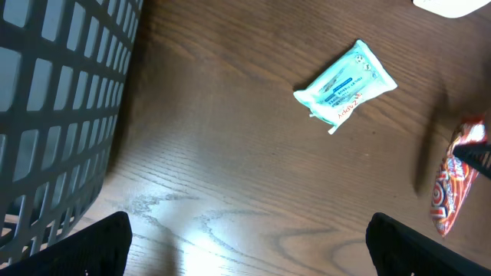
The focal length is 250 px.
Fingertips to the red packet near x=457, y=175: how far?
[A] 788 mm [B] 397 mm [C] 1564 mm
[B] 397 mm
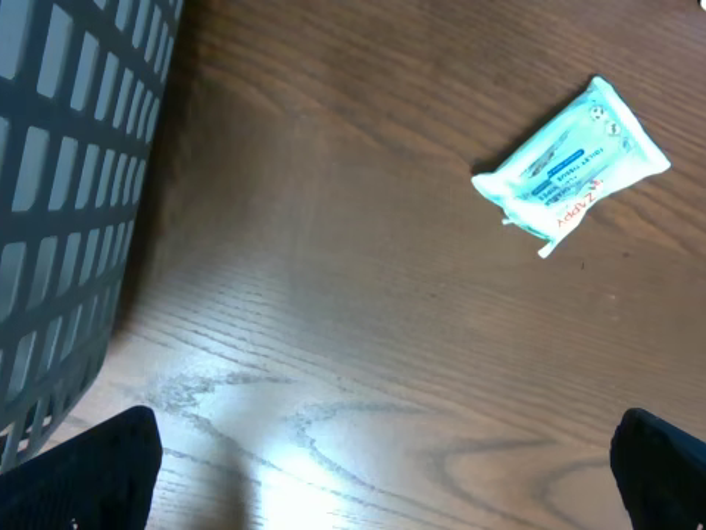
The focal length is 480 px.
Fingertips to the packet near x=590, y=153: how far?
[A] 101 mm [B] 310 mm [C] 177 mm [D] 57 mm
[B] 310 mm
